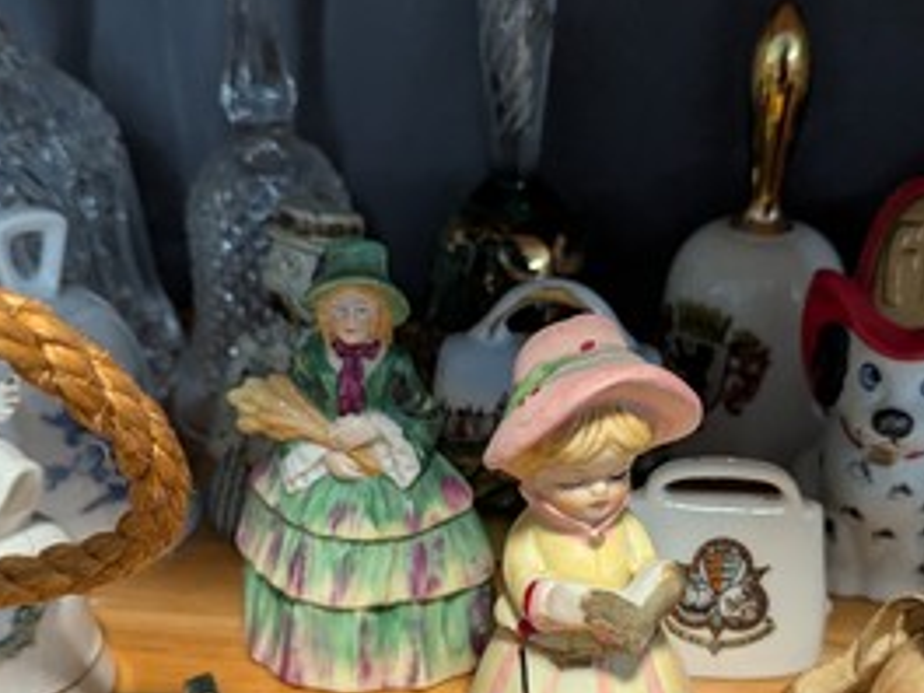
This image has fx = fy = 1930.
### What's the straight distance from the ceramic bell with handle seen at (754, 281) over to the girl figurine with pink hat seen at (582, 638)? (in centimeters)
Straight line: 13.2 cm.

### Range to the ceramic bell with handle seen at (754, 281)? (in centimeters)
Looks like 47.5 cm.

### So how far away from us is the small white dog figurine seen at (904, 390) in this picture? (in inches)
Looks like 17.3 in.

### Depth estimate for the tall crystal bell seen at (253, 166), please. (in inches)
About 19.4 in.

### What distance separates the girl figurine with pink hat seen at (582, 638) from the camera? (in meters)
Close to 0.378 m.

